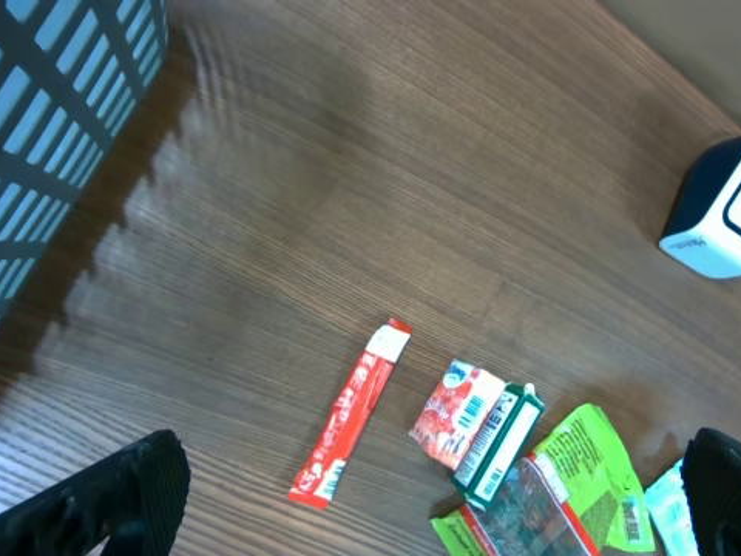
Prompt: Estimate the vertical offset, in the gripper's frame, from the end-effector axis to the long red packet seen at column 315, row 484.
Response: 23.0 centimetres down

Prompt: What distance along the pointing axis separates the jaws from the long red packet seen at column 315, row 484?
Response: 19.7 centimetres

Prompt: In a straight line, how far is the snack packet seen at column 465, row 394 from the fingertips?
Response: 28.2 centimetres

Prompt: how much left or right till im lined up with the long red packet seen at column 315, row 484
Response: 9.1 centimetres left

